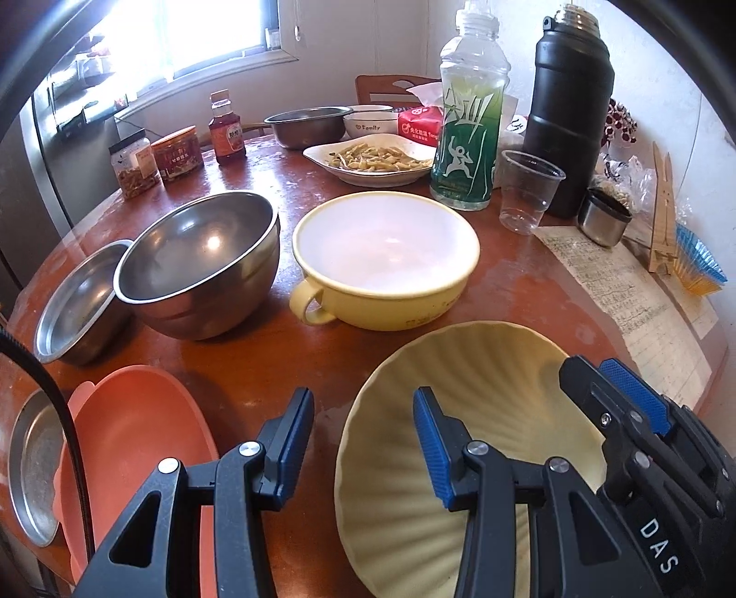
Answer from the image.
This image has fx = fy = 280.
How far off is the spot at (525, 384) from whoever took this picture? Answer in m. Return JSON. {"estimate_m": 0.133}
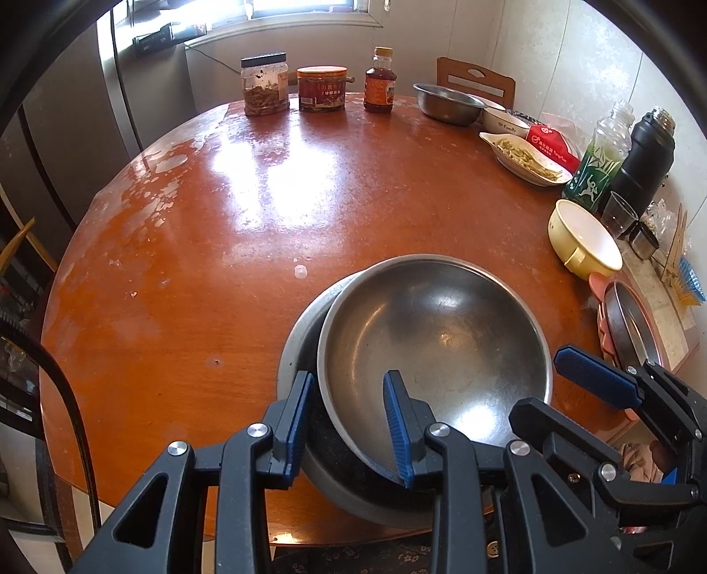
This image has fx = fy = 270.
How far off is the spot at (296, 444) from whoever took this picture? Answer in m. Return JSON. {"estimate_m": 0.076}
